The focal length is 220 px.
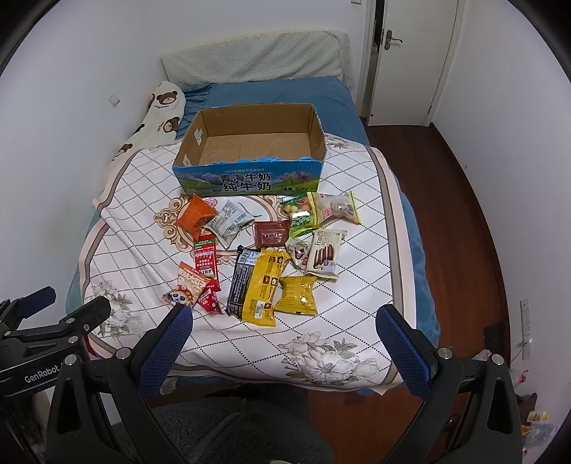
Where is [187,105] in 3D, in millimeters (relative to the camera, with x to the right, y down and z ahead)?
(-745, -1020, 1319)

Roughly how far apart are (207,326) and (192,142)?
469 mm

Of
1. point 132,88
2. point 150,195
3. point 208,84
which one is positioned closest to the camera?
point 150,195

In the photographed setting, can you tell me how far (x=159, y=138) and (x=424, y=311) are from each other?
60.86 inches

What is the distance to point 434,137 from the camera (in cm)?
168.9

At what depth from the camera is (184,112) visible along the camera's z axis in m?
1.284

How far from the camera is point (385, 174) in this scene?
55.3 cm

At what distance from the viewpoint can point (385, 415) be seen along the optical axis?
80.6 centimetres

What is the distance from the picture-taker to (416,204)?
1353 millimetres

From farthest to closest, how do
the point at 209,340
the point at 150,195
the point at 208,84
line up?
the point at 208,84 > the point at 150,195 > the point at 209,340

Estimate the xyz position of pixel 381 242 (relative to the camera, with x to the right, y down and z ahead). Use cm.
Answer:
(21.9, 0.6, 47.0)

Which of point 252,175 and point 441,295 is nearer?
point 252,175

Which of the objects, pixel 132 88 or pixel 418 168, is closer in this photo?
pixel 132 88

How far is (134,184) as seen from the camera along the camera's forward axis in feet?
1.736

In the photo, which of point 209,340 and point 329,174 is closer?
point 209,340

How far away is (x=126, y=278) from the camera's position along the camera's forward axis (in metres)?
0.445

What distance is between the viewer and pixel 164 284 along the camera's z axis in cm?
45.9

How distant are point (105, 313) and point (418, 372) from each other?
201 mm

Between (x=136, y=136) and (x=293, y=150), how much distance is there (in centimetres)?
118.1

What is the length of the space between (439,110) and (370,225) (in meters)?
2.109

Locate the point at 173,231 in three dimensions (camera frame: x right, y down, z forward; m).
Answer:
(-0.284, -0.020, 0.506)

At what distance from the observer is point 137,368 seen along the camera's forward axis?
63 mm

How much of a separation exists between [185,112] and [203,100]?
177 millimetres
